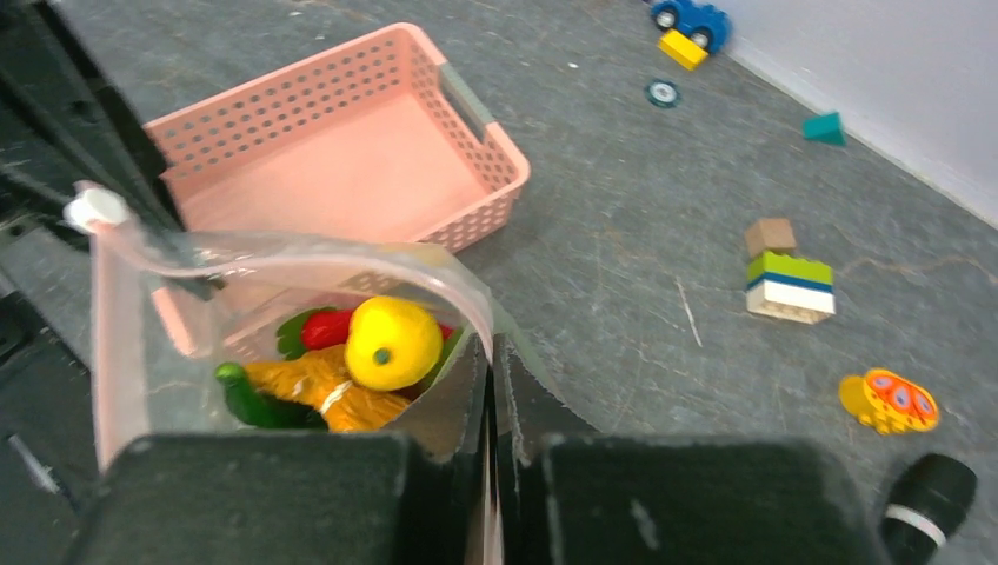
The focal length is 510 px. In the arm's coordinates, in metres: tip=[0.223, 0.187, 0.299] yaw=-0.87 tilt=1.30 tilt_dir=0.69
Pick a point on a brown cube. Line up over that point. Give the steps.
Brown cube: pixel (771, 232)
Where the gripper would land: (468, 448)
Gap right in the image ~ 0.281 m
Gap up in the image ~ 0.195 m
Image right, in the arm's axes = (cos(yaw), sin(yaw)) = (cos(-0.87), sin(-0.87)) = (0.645, -0.764)
Image up, in the arm's axes = (-sin(yaw), cos(yaw)) = (0.764, 0.645)
Move = gap right * image right + gap up * image up = 0.281 * (0.645, -0.764) + 0.195 * (0.764, 0.645) = (0.330, -0.089) m
Goal = tip + move = (0.223, 0.187) + (0.330, -0.089) = (0.553, 0.098) m
Distance to move = sqrt(0.330**2 + (-0.089)**2) = 0.342 m
Already lined up (within 0.02 m)? 0.342 >= 0.02, so no
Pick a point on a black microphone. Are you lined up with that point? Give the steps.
Black microphone: pixel (930, 499)
Where the gripper would land: (468, 448)
Gap right in the image ~ 0.357 m
Gap up in the image ~ -0.039 m
Image right, in the arm's axes = (cos(yaw), sin(yaw)) = (cos(-0.87), sin(-0.87)) = (0.645, -0.764)
Image up, in the arm's axes = (-sin(yaw), cos(yaw)) = (0.764, 0.645)
Move = gap right * image right + gap up * image up = 0.357 * (0.645, -0.764) + (-0.039) * (0.764, 0.645) = (0.200, -0.298) m
Goal = tip + move = (0.223, 0.187) + (0.200, -0.298) = (0.423, -0.111) m
Distance to move = sqrt(0.200**2 + (-0.298)**2) = 0.359 m
Lined up (within 0.02 m)? 0.359 >= 0.02, so no
